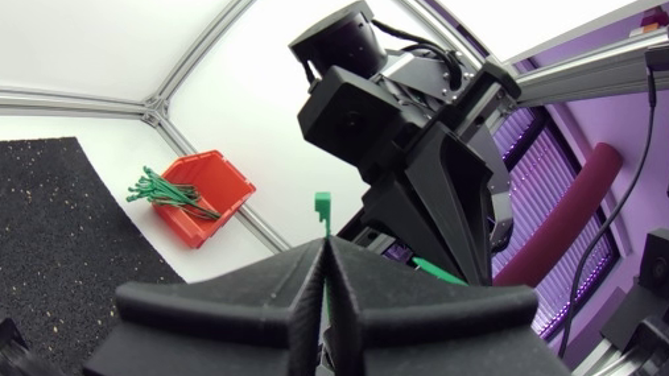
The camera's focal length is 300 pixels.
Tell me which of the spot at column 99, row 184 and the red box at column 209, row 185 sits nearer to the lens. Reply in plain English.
Pretty sure it's the spot at column 99, row 184.

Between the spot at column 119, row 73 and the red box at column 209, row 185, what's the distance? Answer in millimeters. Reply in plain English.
roughly 375 mm

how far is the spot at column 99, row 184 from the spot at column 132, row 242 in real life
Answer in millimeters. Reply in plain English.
~130 mm

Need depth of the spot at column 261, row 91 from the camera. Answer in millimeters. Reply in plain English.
The camera is 773 mm from the spot at column 261, row 91.

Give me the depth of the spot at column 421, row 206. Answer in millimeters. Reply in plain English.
The camera is 151 mm from the spot at column 421, row 206.

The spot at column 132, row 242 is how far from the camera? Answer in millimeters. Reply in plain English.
404 mm from the camera.

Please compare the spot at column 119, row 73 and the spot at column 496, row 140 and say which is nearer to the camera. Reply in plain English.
I'd say the spot at column 119, row 73.

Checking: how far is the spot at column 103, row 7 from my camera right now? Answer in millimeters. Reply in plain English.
369 mm or so.

